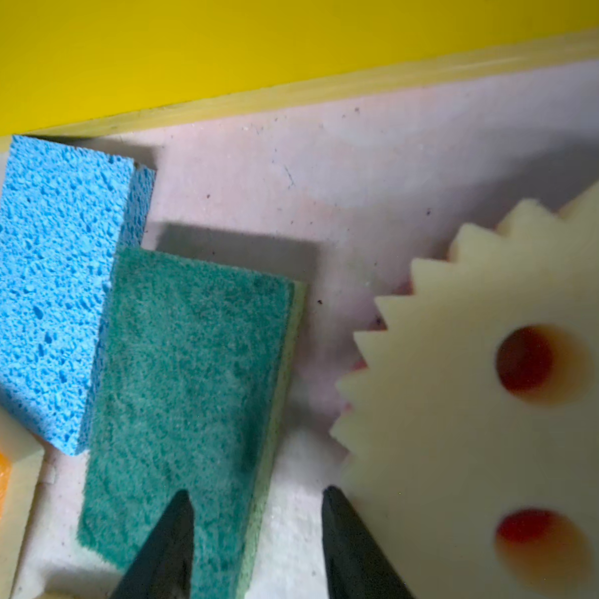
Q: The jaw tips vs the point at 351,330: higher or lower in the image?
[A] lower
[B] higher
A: [A] lower
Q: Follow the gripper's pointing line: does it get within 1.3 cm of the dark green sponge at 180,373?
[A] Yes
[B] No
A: [B] No
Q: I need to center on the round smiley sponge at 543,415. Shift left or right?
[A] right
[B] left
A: [A] right
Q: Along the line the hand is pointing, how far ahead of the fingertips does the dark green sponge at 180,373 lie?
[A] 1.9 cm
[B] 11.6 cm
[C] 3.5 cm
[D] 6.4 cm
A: [C] 3.5 cm
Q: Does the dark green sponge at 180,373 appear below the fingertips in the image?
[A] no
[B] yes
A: [A] no
